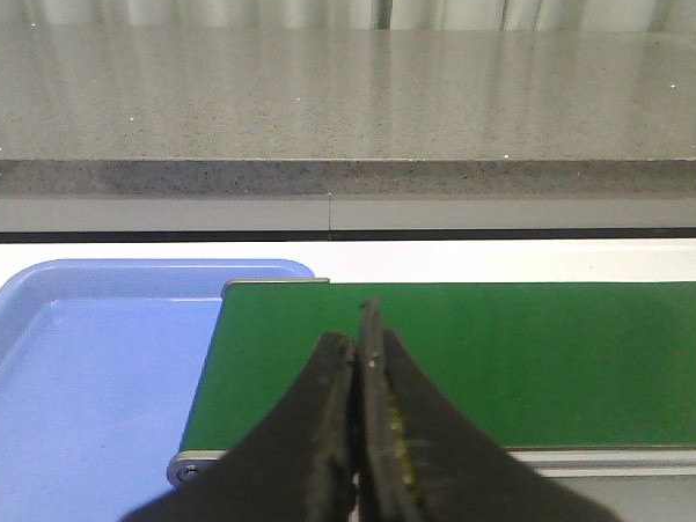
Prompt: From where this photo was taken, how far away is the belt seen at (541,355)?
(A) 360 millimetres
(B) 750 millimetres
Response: A

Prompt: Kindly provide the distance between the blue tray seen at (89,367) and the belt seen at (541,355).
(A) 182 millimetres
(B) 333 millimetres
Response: B

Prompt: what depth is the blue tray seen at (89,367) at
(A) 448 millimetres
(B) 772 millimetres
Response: A

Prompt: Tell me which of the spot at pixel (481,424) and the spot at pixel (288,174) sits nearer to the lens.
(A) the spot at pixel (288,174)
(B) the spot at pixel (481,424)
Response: B

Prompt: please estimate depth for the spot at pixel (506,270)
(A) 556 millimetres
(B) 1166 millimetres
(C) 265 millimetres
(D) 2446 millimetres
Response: A

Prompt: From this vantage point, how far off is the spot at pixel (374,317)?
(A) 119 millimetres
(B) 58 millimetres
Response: A

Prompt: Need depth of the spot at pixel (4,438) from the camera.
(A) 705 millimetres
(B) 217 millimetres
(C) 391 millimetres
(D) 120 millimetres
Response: C

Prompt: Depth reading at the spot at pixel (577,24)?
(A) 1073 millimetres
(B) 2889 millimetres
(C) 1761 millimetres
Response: A

